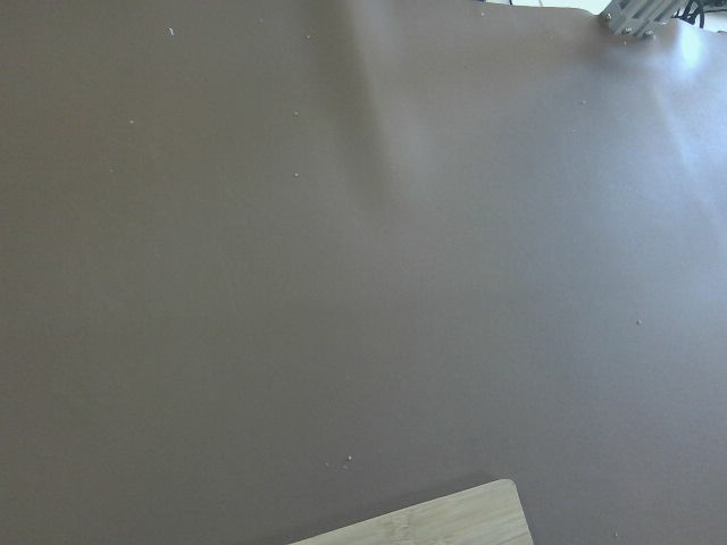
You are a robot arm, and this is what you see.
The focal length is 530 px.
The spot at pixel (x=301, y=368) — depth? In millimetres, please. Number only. 357
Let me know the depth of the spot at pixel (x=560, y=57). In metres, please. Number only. 0.564
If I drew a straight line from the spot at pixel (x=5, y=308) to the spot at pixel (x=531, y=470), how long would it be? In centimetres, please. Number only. 36.2
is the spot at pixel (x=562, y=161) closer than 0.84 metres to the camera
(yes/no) Yes
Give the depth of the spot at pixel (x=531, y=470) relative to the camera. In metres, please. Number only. 0.380
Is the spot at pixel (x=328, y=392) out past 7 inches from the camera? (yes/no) Yes
